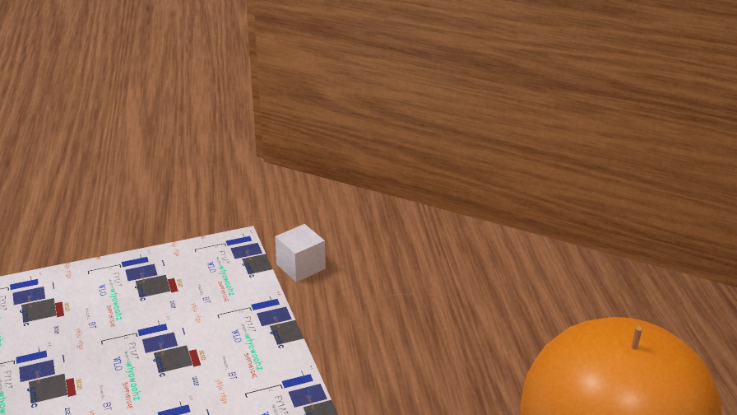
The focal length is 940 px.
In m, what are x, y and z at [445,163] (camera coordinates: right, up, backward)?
(0.046, 0.026, -0.562)

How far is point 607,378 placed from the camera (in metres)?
0.36

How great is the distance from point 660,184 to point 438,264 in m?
0.13

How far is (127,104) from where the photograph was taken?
0.69 m

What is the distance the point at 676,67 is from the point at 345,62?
189 mm

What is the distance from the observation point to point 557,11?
48.2 cm

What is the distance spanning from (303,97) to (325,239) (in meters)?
0.09

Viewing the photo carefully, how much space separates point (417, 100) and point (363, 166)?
0.213 ft

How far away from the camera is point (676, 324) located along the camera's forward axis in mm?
496

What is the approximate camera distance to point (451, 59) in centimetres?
52.3

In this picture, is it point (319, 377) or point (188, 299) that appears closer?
point (319, 377)

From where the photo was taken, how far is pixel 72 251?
0.54 meters

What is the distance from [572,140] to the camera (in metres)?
0.52

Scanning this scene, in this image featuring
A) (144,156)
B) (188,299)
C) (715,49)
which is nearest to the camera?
(715,49)

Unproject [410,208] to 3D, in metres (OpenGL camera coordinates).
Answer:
(0.026, -0.001, -0.581)

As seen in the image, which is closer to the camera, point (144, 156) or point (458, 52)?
point (458, 52)

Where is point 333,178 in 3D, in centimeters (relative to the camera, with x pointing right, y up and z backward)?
(-2.3, 1.9, -60.6)

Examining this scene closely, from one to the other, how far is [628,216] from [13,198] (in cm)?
37.3

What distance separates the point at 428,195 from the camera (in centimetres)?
58.0

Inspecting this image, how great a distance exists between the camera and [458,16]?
507 millimetres

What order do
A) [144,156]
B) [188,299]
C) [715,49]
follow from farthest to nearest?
[144,156], [188,299], [715,49]

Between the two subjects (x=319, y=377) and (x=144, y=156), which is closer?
(x=319, y=377)

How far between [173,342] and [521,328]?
18.1 cm
